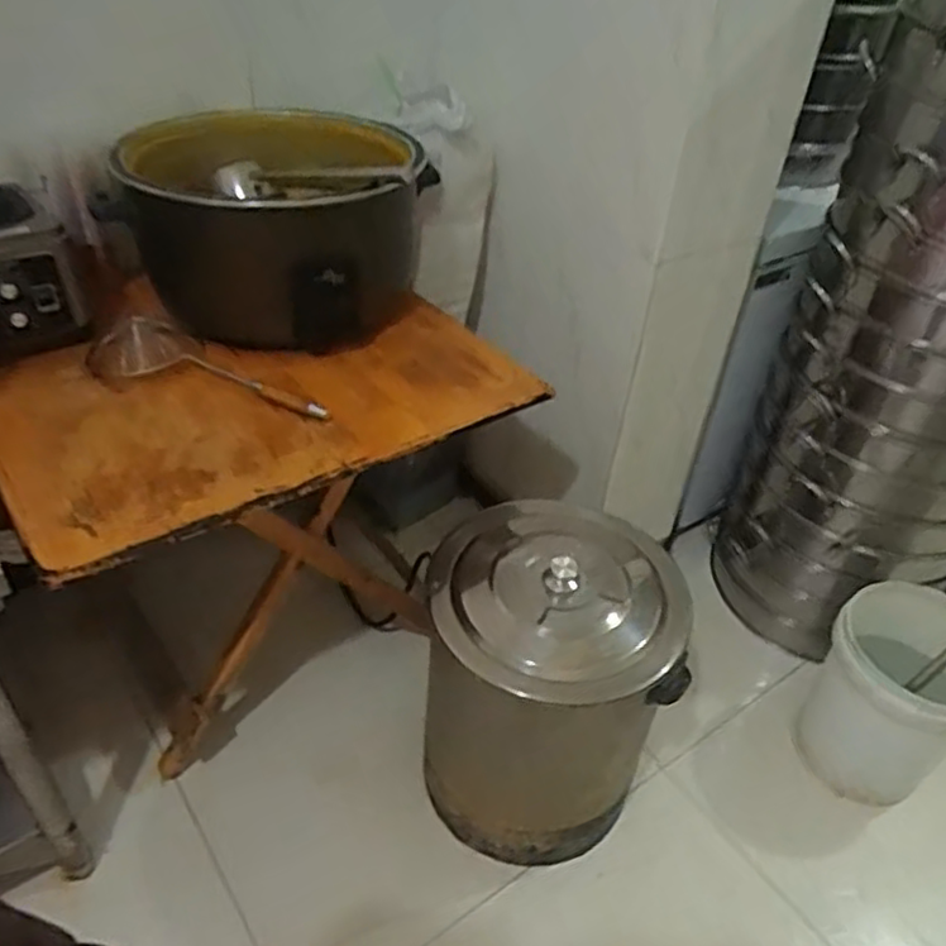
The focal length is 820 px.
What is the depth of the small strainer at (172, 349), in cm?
124.6
